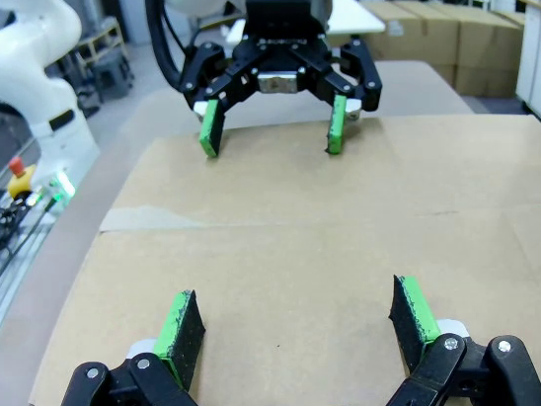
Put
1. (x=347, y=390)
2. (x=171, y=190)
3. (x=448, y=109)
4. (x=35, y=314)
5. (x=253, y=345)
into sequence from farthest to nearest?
(x=448, y=109) > (x=35, y=314) > (x=171, y=190) > (x=253, y=345) > (x=347, y=390)

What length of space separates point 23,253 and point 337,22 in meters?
1.305

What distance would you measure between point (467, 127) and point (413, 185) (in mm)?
97

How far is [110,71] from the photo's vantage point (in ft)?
10.065

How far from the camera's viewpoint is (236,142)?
282 millimetres

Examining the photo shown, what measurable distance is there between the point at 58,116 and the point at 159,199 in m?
0.478

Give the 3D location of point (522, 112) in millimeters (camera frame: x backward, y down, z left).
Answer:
(-2173, -695, -1884)

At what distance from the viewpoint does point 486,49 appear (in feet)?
7.104

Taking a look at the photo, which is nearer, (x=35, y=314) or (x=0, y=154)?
(x=35, y=314)

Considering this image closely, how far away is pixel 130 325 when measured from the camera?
155 mm

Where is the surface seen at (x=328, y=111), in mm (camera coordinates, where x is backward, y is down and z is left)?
(-542, -143, -89)

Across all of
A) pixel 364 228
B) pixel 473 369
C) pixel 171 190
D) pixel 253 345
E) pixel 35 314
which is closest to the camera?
pixel 473 369

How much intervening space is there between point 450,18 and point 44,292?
8.874ft

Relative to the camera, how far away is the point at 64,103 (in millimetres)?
563

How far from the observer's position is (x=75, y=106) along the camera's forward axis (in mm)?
594

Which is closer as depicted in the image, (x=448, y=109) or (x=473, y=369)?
(x=473, y=369)

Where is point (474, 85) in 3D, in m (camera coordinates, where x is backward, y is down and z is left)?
(-2.343, -0.908, -1.549)

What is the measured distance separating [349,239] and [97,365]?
13.2 cm

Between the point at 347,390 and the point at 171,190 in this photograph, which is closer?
the point at 347,390

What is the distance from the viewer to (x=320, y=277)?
164 millimetres

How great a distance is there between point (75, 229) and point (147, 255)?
0.894 ft

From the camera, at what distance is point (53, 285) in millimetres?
333

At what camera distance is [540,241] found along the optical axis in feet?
0.508
